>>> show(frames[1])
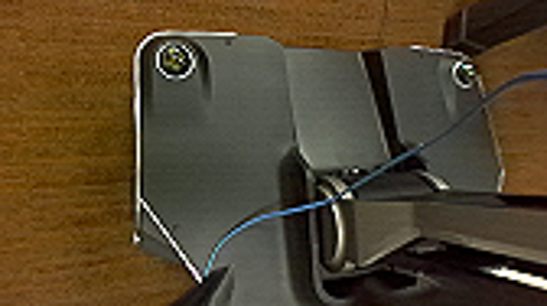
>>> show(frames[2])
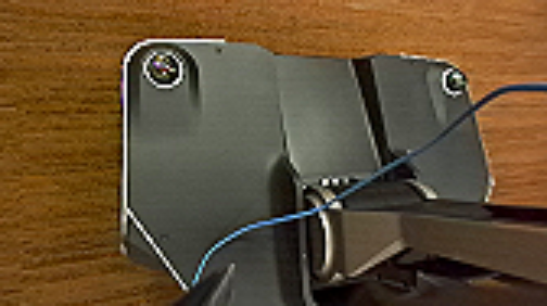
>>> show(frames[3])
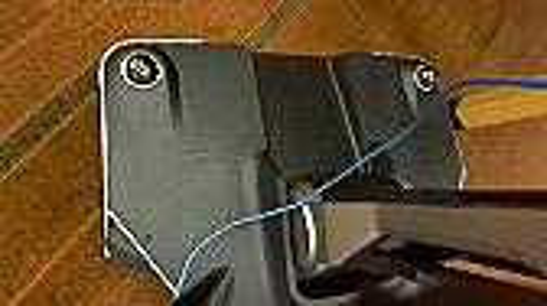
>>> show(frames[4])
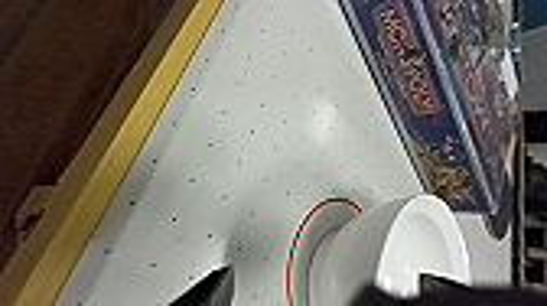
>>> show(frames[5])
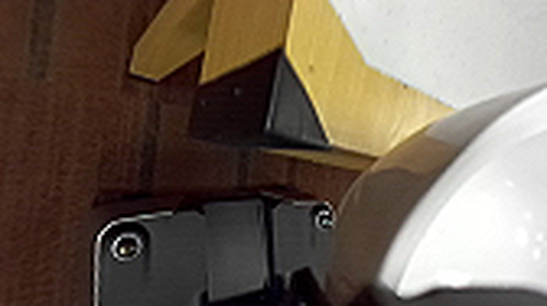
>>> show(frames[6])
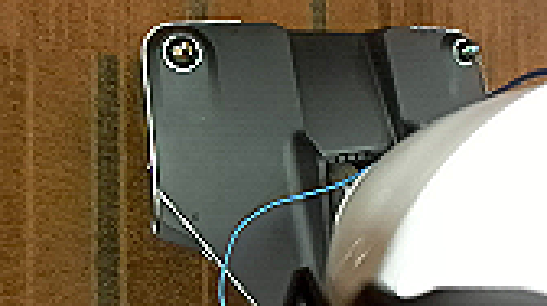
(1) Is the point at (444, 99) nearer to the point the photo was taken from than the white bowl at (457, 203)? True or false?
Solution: False.
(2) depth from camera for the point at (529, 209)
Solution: 0.115 meters.
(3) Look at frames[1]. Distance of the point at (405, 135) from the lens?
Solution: 0.528 meters.
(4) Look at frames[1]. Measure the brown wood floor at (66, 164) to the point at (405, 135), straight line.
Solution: 0.642 meters.
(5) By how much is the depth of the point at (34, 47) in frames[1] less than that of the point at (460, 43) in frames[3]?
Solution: 0.530 meters.
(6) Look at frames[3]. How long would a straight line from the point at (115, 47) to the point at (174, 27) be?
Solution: 0.345 meters.
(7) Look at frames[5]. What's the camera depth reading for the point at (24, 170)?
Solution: 0.749 meters.
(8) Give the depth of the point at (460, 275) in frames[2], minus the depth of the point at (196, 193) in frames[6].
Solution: -0.135 meters.
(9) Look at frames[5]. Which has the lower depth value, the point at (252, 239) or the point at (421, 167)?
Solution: The point at (421, 167).
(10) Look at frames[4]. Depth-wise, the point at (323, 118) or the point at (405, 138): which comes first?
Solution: The point at (323, 118).
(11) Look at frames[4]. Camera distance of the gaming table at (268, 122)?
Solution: 0.221 meters.
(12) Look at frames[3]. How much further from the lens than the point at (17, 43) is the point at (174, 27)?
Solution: 0.176 meters.
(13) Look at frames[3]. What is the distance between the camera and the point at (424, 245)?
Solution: 0.295 meters.
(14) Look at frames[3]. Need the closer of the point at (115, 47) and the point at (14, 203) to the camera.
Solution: The point at (115, 47).
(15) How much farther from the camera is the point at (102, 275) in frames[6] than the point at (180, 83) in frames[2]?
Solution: 0.210 meters.
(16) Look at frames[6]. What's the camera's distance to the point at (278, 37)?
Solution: 0.464 meters.
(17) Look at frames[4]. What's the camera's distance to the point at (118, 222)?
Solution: 0.153 meters.
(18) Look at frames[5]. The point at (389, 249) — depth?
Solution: 0.106 meters.
